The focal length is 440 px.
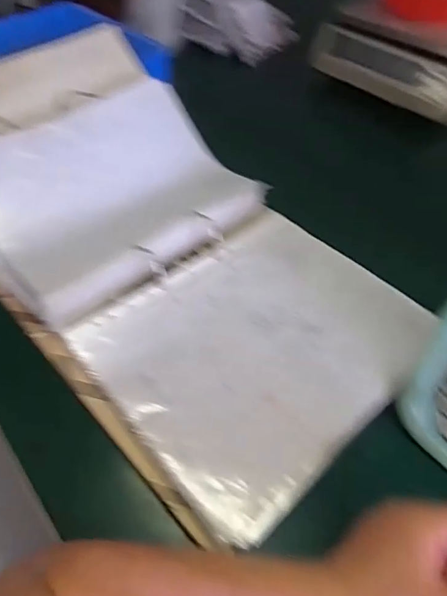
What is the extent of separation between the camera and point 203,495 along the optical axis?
33.8 cm

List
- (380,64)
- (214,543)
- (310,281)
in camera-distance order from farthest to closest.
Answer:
(380,64) → (310,281) → (214,543)

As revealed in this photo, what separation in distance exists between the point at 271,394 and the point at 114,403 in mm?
147

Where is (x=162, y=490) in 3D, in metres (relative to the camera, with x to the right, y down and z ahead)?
(-0.052, 0.160, 0.359)

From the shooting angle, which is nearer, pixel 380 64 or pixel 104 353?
pixel 104 353

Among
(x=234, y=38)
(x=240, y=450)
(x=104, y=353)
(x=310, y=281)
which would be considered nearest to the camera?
(x=240, y=450)

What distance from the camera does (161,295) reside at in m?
0.463

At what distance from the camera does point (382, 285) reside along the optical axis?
0.479 metres

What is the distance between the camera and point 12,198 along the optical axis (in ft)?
1.553

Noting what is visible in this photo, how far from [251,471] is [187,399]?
0.083 meters

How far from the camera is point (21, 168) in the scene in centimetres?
47.5

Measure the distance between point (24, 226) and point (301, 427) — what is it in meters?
0.365

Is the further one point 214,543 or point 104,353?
point 104,353

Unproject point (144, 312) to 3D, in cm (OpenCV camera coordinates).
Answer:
(-8.3, 1.5, 44.9)

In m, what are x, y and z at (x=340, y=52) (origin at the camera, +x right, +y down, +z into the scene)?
(0.195, -0.417, 0.784)

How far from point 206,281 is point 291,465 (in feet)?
0.683

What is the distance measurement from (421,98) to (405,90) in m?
0.032

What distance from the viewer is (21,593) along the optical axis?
23.7 cm

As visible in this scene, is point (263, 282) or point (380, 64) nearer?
point (263, 282)

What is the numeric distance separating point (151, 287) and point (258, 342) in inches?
4.94

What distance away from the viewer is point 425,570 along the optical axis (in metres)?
0.268

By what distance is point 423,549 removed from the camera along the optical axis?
27.4cm

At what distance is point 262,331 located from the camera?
1.498 ft
